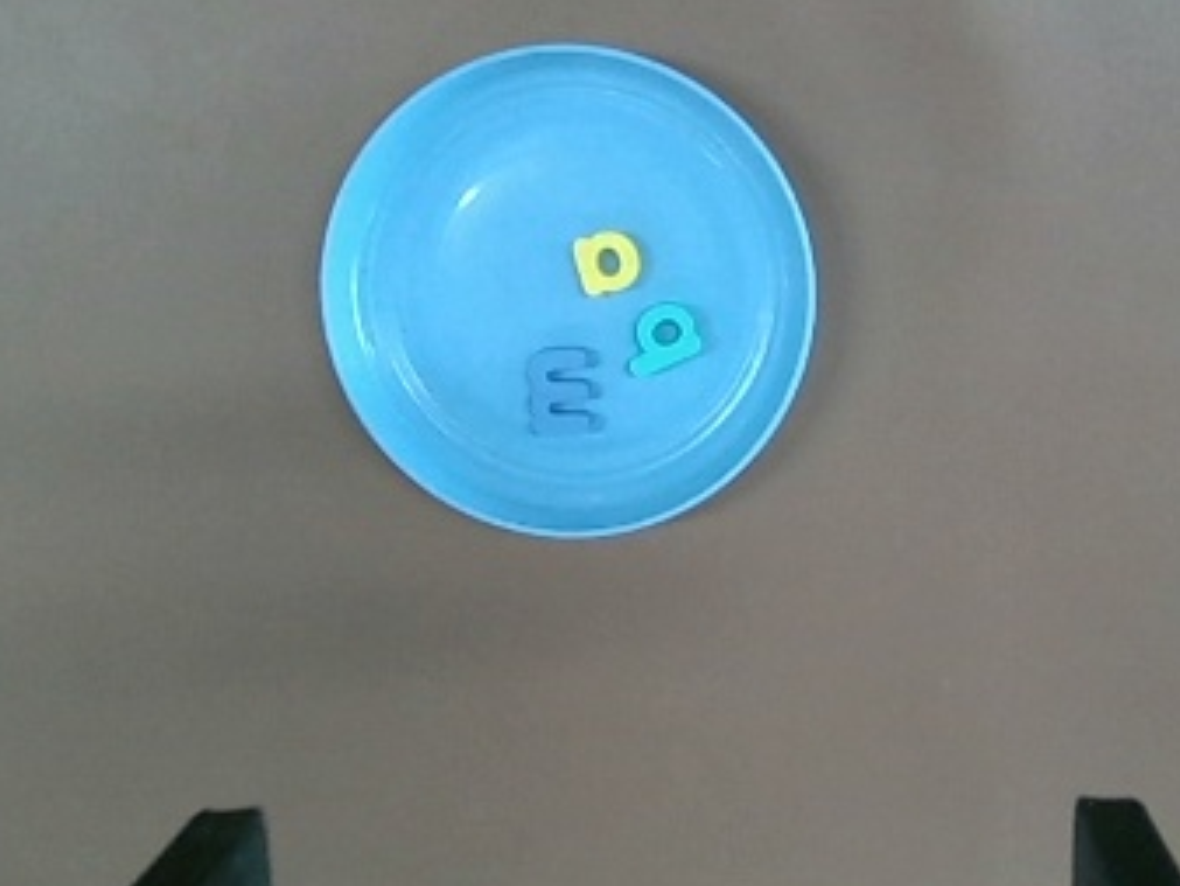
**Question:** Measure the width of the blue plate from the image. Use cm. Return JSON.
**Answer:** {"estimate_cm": 19.6}

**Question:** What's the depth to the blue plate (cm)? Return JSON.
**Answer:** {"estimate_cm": 55.8}

